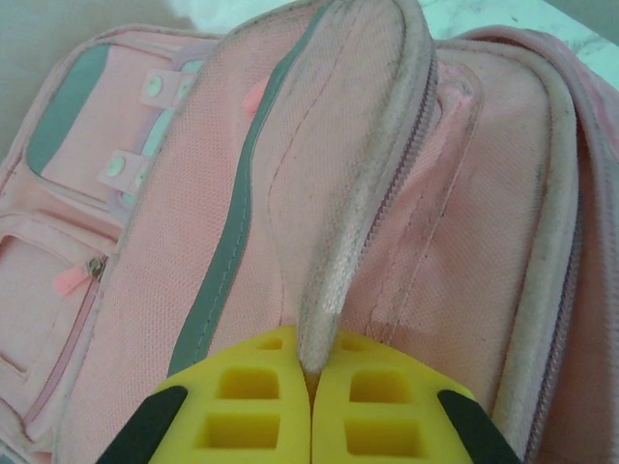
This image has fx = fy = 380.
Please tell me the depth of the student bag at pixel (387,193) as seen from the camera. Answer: approximately 79mm
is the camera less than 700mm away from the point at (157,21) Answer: yes
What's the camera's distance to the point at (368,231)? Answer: approximately 77mm
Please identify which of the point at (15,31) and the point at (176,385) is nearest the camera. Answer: the point at (176,385)
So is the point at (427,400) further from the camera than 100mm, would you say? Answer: no
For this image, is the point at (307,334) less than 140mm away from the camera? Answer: yes
